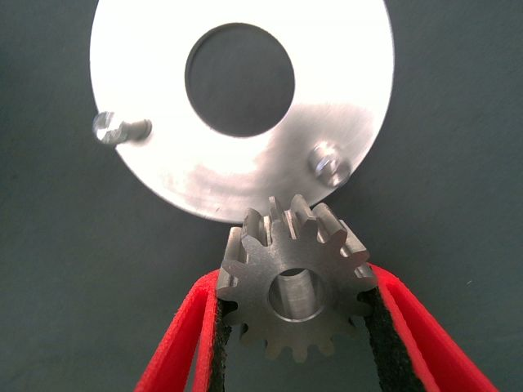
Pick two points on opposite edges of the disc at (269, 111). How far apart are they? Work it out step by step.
Physical size ≈ 13.3 cm
Edge pixels: (100, 111), (385, 111)
Size in pixels = 385 - 100 = 285 px
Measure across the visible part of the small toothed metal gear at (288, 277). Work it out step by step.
Physical size ≈ 3.9 cm
Edge pixels: (242, 227), (340, 333)
Size in pixels = √((340 - 242)² + (333 - 227)²) = 144 px
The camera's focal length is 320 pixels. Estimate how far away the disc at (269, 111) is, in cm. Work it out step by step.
Depth = focal length · physical size / size in pixels = 320 · 13.3 / 285 = 14.9 cm
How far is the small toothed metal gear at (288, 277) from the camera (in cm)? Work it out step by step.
Depth = focal length · physical size / size in pixels = 320 · 3.9 / 144 = 8.7 cm
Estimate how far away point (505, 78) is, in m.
0.143
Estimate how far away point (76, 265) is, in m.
0.182
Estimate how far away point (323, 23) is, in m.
0.133
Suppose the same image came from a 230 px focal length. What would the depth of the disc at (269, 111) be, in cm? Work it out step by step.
Depth = focal length · physical size / size in pixels = 230 · 13.3 / 285 = 10.7 cm
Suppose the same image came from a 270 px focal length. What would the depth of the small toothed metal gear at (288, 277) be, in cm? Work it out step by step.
Depth = focal length · physical size / size in pixels = 270 · 3.9 / 144 = 7.3 cm
